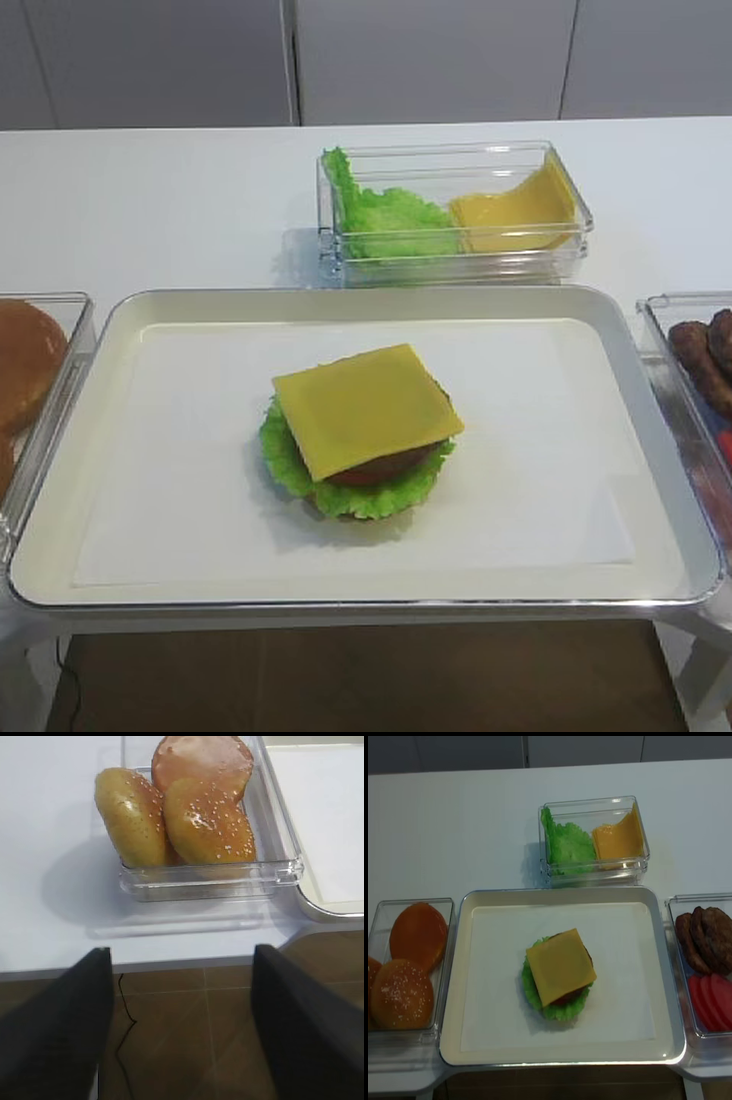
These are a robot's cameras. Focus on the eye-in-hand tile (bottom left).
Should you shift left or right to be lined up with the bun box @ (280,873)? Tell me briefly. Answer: The bun box @ (280,873)? right.
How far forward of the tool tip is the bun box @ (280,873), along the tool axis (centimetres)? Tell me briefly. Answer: 16.2 cm forward.
